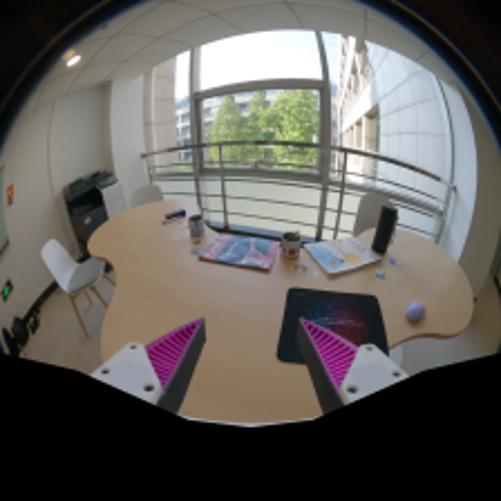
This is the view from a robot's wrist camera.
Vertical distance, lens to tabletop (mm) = 420
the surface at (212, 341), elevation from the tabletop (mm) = 0
